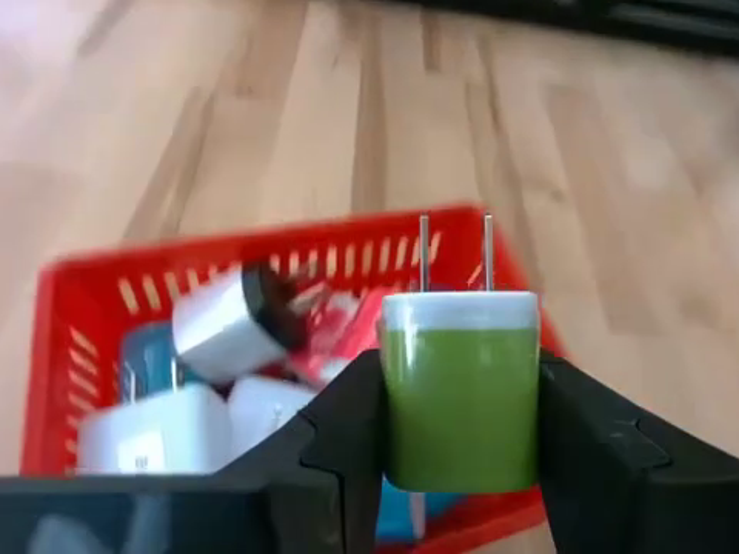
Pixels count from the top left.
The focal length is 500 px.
Question: From where this photo was taken, how far away is pixel (13, 328)? Tell me briefly.
Answer: I'd estimate 0.207 m.

Question: which one is more distant the green plug at (459, 390) or pixel (664, 62)
Tell me briefly.
Answer: Pixel (664, 62) is the farther one.

Question: Work out how far pixel (610, 362) is from the green plug at (459, 390). Tell me briefly.
Answer: Close to 0.174 m.

